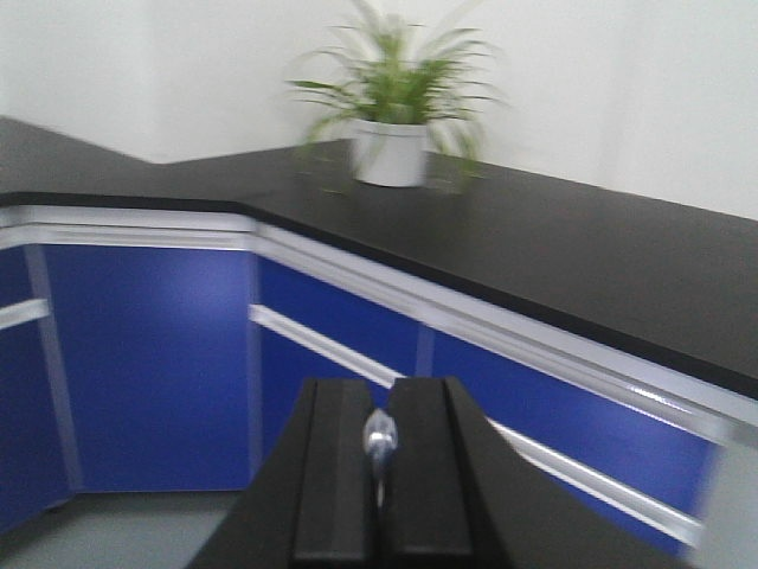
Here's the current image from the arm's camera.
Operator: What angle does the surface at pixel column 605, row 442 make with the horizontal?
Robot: 89°
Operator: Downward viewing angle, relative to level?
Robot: 25°
